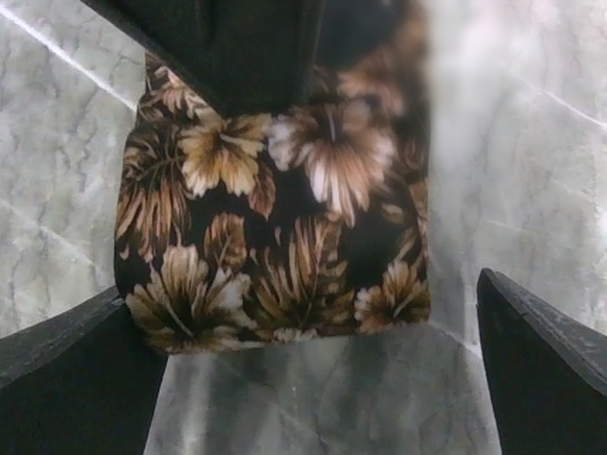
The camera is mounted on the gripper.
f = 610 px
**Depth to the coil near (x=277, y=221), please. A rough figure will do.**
11 centimeters

